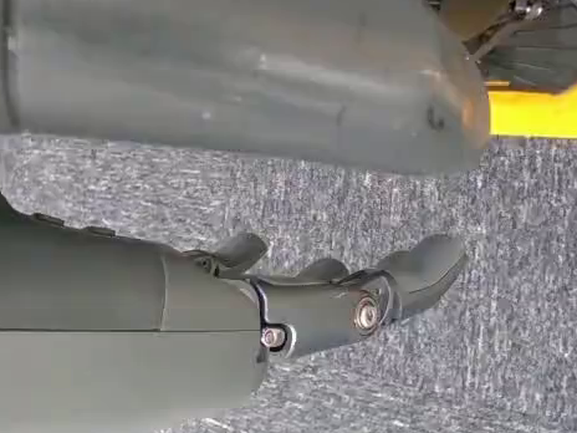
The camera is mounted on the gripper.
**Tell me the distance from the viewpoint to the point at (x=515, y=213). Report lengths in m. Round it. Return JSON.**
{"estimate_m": 0.60}

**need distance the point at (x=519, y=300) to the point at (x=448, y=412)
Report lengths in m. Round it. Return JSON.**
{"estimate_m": 0.16}

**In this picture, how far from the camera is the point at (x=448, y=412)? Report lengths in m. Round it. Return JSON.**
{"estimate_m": 0.65}

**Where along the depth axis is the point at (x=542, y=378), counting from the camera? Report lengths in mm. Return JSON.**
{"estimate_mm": 592}

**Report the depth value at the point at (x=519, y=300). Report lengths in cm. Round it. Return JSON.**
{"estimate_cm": 60}

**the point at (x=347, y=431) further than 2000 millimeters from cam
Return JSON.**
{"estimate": false}

